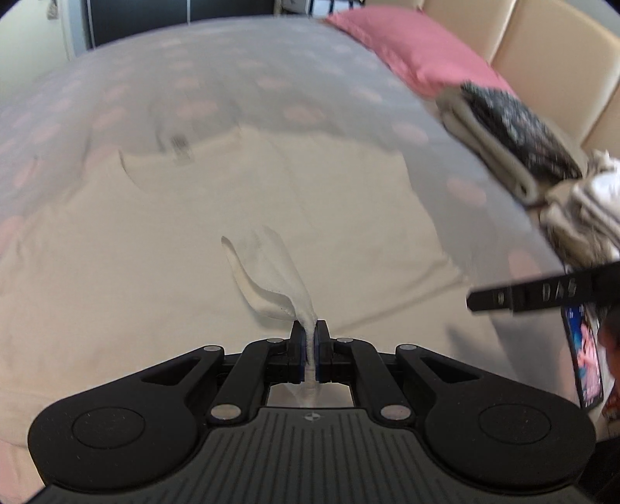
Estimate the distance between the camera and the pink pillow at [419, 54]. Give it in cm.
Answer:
About 61.8 cm.
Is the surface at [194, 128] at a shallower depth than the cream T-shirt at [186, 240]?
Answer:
No.
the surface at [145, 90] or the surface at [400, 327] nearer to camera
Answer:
The surface at [400, 327].
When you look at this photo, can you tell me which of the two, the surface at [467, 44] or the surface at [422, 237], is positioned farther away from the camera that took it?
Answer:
The surface at [467, 44].
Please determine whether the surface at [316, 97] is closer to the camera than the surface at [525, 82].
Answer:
Yes.
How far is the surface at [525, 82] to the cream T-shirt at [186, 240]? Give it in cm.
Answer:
About 114.7 cm.
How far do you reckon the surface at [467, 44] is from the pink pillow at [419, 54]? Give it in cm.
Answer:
About 47.5 cm.
